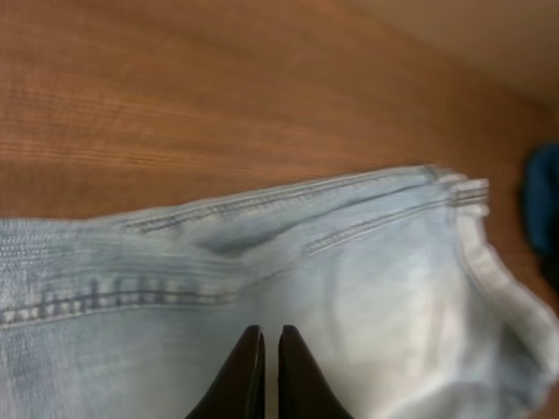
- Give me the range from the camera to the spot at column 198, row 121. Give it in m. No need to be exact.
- about 0.21 metres
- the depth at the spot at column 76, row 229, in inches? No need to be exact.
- about 6 inches
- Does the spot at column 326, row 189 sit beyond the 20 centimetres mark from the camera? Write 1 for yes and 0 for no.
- 1
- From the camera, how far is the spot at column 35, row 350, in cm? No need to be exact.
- about 13 centimetres
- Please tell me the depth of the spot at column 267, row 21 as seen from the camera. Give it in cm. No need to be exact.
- about 26 centimetres
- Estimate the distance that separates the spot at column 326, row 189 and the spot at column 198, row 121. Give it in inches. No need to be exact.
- about 4 inches
